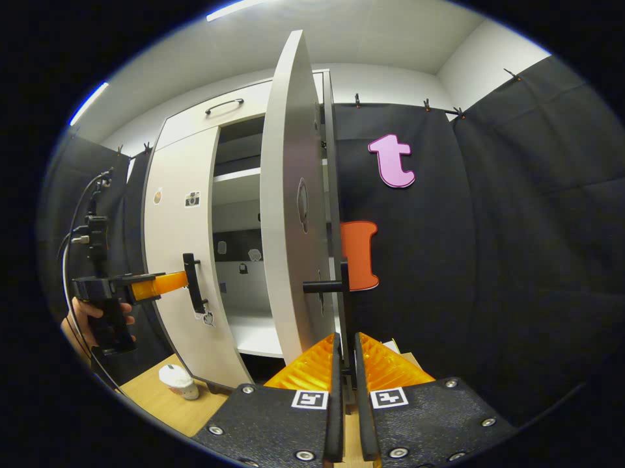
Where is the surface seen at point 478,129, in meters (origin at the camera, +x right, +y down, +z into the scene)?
(0.762, -0.594, 0.638)

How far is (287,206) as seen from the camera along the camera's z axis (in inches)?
5.50

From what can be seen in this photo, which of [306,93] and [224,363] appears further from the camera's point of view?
[224,363]

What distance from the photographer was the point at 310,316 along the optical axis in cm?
17.1

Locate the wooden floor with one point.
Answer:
(159, 403)

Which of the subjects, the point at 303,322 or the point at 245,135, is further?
the point at 245,135

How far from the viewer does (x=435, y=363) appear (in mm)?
776

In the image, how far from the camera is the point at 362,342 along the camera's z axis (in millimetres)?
120

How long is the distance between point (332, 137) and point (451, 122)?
93.7 centimetres

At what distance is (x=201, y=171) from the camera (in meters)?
0.462

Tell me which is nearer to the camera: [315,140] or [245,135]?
[315,140]

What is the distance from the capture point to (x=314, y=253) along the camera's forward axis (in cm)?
22.8

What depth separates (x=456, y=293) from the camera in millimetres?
769

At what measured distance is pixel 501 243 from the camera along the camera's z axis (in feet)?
2.000

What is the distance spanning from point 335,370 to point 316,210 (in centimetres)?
21.7

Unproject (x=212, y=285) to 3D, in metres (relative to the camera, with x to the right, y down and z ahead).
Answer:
(-0.249, 0.140, 0.458)

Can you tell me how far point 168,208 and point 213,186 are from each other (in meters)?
0.153

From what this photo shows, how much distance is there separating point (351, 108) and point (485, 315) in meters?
1.356
